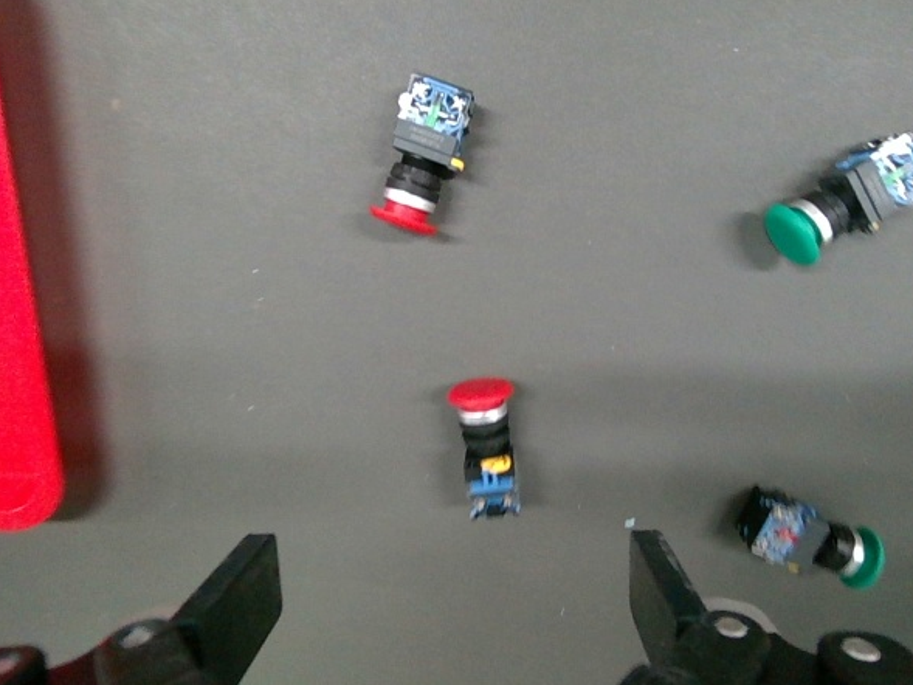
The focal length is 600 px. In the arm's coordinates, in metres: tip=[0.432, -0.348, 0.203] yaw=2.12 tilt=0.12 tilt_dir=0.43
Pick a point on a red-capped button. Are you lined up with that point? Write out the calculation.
Red-capped button: pixel (484, 392)
Spot straight below the gripper: (482, 379)
Gap right in the image ≈ 0.001 m
Gap up in the image ≈ -0.005 m
Image right, in the arm's axes = (cos(yaw), sin(yaw)) = (cos(2.12), sin(2.12)) = (-0.522, 0.853)
Image up, in the arm's axes = (-sin(yaw), cos(yaw)) = (-0.853, -0.522)
Move = gap right × image right + gap up × image up = 0.001 × (-0.522, 0.853) + (-0.005) × (-0.853, -0.522) = (0.004, 0.003) m
Target = tip + move = (0.432, -0.348) + (0.004, 0.003) = (0.436, -0.345) m
Length of the move = √(0.004² + 0.003²) = 0.005 m
Lined up (within 0.02 m)? 0.005 < 0.02, so yes
